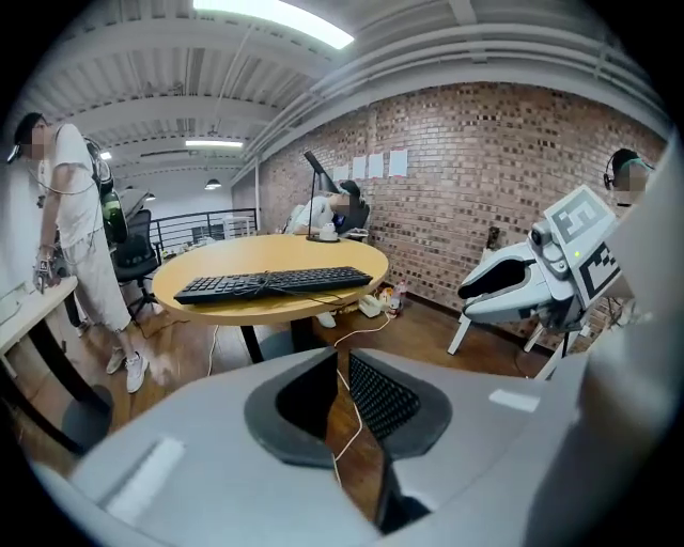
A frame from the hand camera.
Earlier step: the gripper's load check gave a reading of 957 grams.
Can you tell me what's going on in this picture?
A gripper camera looks out over an indoor workspace with a round table, a few people around the room, a second gripper on the right and a brick wall behind.

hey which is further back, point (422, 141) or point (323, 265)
point (422, 141)

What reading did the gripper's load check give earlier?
957 grams

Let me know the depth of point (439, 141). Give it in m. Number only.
1.19

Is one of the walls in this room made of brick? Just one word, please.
Yes

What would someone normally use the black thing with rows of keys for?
It is used for typing text and commands into a computer.

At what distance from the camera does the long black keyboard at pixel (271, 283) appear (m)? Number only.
0.33

